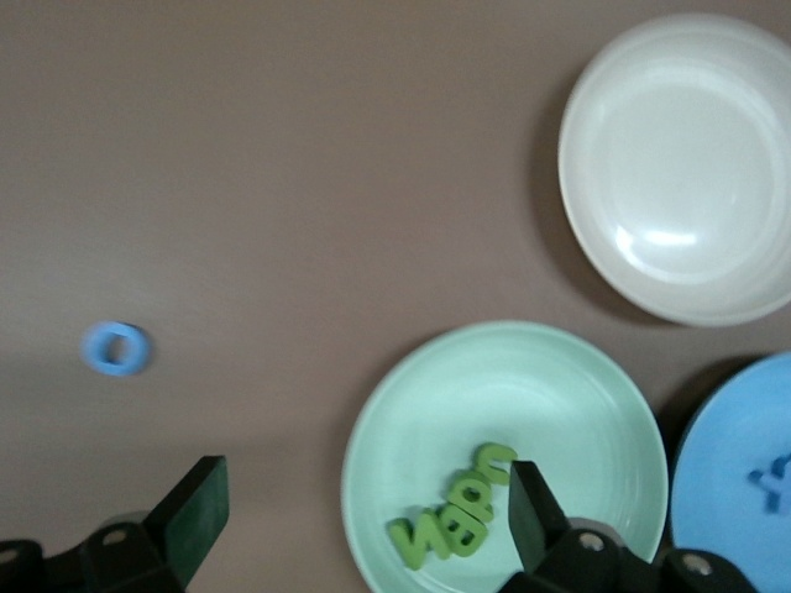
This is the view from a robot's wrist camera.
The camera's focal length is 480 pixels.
Hey, is the hand aimed at the green letter located at [410, 542] to within about 43 mm? Yes or no? no
Estimate how much forward motion is left before the fingertips come level with the green letter located at [410, 542]. Reply in plain English. The approach depth from the fingertips to the green letter located at [410, 542] is about 114 mm.
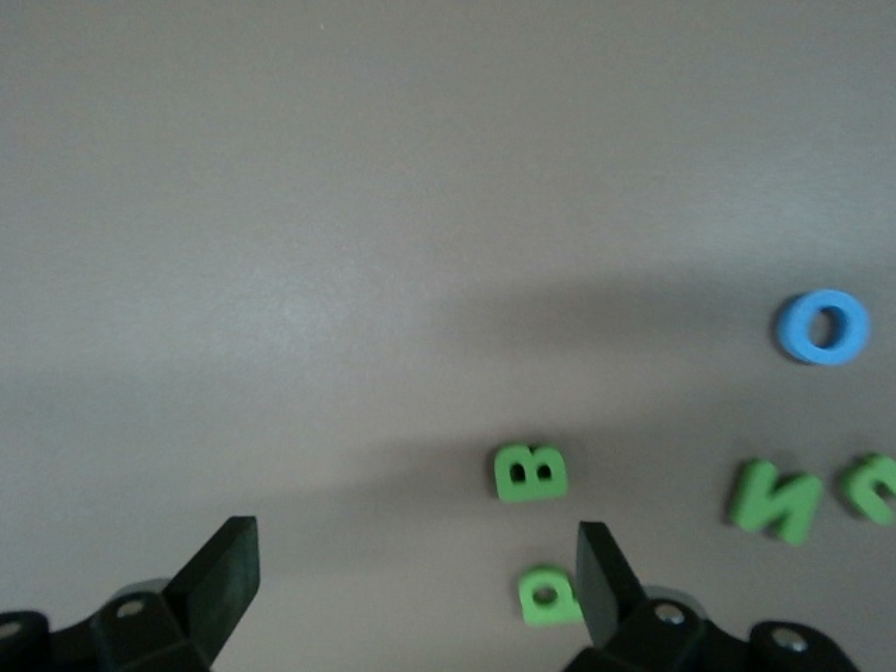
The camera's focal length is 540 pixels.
Estimate how much forward motion is left before the fingertips come level with the green letter located at [760, 504]. Reply in plain English. The approach depth from the fingertips to the green letter located at [760, 504] is about 80 mm.
